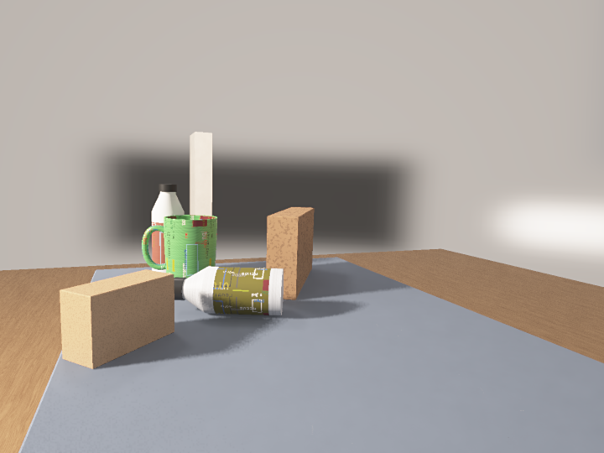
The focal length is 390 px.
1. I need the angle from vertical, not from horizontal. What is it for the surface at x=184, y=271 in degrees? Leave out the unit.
3
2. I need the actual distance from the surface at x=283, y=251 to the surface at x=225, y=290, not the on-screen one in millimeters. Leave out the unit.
119
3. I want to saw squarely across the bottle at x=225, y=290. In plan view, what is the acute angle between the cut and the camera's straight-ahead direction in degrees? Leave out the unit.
1
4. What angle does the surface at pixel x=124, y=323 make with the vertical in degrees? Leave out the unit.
0
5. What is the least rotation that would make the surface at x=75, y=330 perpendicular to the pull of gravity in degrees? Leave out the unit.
90
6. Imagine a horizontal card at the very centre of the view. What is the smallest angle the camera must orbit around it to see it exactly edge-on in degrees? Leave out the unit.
6
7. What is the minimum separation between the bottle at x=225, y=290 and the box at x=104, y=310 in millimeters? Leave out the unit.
42
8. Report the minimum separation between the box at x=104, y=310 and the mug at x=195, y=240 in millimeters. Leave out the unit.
159
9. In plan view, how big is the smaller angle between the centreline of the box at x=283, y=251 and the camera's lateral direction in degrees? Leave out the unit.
82
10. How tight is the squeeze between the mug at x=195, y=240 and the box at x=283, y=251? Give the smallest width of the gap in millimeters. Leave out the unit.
99
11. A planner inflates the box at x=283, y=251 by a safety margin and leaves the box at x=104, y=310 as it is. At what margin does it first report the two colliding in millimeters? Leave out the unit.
165
